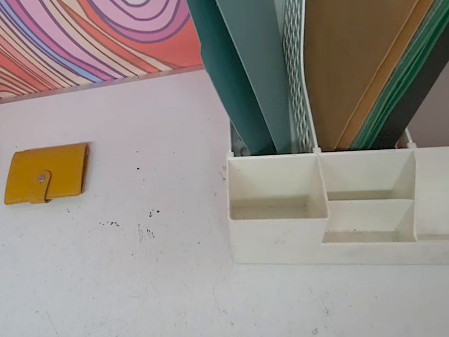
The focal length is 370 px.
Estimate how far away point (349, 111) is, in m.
0.33
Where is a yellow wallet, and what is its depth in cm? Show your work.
Position in the image: (47, 171)
Edges: (6, 180), (84, 170)
Size in the image = √((84 - 6)² + (180 - 170)²) = 79 px
Physical size ≈ 10.8 cm
Distance from the camera = focal length × physical size / size in the image = 370 × 10.8 / 79 = 50.6 cm
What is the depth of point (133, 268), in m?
0.41
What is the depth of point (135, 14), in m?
0.54
